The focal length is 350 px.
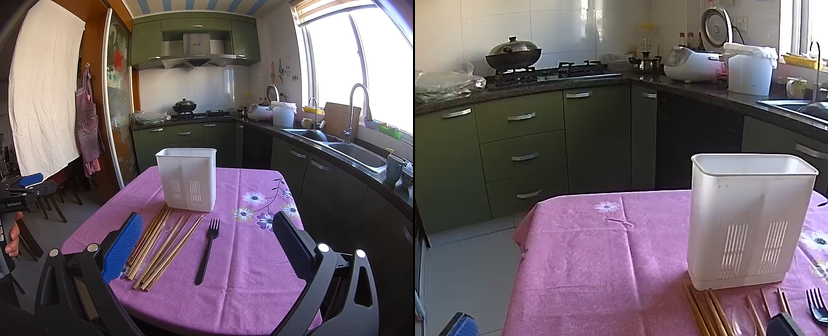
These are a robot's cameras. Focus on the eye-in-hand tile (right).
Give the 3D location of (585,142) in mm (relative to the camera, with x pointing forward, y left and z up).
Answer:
(1966, 202, 149)

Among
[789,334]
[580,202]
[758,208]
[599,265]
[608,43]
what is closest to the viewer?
[789,334]

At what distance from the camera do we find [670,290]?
409mm

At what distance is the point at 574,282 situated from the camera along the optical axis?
425 mm

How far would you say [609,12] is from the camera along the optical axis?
2328 mm

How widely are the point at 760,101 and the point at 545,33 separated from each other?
1.54 meters

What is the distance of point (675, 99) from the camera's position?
5.236 feet

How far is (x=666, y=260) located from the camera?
46.6 centimetres

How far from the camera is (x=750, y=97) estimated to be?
1325mm

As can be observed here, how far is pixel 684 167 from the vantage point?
64.38 inches

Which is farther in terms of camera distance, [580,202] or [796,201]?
[580,202]

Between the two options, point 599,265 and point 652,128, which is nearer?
point 599,265

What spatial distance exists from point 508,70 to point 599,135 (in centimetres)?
65.6

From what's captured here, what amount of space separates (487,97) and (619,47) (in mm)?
1147

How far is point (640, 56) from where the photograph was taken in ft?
7.41

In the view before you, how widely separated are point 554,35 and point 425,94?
98.2cm

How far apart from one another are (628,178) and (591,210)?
5.136ft

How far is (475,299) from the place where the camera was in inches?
53.65

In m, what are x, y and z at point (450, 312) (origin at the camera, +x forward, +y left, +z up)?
(1.274, 0.741, -0.596)

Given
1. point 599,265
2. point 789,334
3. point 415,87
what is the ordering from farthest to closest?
point 415,87 > point 599,265 > point 789,334

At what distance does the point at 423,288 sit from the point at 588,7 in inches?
79.57

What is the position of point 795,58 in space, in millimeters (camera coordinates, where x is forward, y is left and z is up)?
(1507, -846, 565)

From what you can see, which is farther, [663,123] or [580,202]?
[663,123]
